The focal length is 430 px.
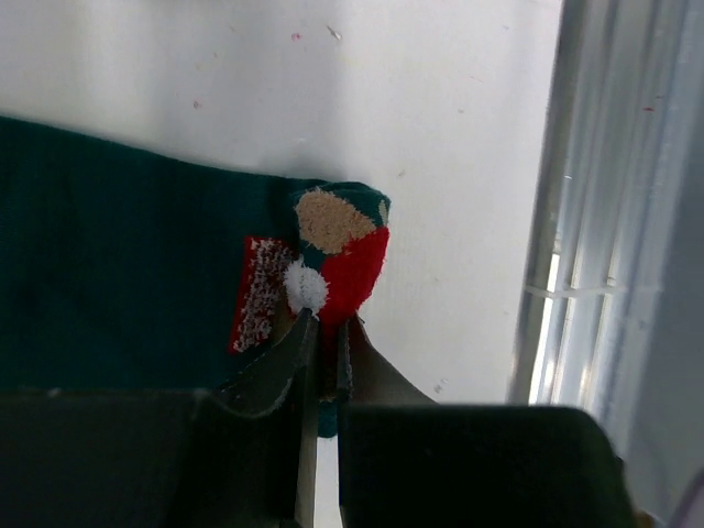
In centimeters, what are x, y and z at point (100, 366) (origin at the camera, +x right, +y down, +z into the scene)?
(-8.3, 3.3, 14.2)

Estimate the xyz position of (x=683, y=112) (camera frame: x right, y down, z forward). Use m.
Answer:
(0.183, -0.085, 0.234)

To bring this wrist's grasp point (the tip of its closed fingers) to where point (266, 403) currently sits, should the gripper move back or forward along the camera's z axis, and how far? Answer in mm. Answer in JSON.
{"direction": "back", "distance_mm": 78}

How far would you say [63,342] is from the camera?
0.136 m

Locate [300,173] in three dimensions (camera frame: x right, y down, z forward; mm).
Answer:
(-19, -35, 162)

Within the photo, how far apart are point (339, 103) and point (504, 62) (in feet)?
0.266

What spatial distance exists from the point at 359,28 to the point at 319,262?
0.093m

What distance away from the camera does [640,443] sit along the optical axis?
0.929 ft

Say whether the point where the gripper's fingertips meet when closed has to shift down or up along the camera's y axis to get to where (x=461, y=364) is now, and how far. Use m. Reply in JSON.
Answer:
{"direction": "down", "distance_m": 0.031}

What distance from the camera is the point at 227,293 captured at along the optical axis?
15.1 cm

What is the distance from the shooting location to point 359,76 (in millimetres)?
163

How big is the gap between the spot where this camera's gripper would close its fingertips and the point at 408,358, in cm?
6.4

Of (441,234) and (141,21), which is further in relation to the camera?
(441,234)

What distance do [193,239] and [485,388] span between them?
16.2 centimetres

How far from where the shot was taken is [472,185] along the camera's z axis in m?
0.194

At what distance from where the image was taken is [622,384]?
26.0 centimetres

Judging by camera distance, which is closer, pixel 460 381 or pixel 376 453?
pixel 376 453

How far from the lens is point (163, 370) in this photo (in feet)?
0.492

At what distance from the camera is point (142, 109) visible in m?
0.137

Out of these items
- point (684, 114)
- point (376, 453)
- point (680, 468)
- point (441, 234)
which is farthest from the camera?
point (680, 468)

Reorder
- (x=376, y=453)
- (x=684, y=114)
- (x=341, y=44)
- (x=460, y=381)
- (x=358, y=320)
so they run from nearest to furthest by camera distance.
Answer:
(x=376, y=453)
(x=358, y=320)
(x=341, y=44)
(x=460, y=381)
(x=684, y=114)

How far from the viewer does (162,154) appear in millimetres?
142

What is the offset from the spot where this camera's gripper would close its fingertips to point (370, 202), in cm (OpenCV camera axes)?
(1.2, -3.7, -1.6)

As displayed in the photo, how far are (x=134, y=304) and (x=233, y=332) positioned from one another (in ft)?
0.111

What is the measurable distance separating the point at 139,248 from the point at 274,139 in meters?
0.060

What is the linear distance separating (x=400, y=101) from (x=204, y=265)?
0.099 m
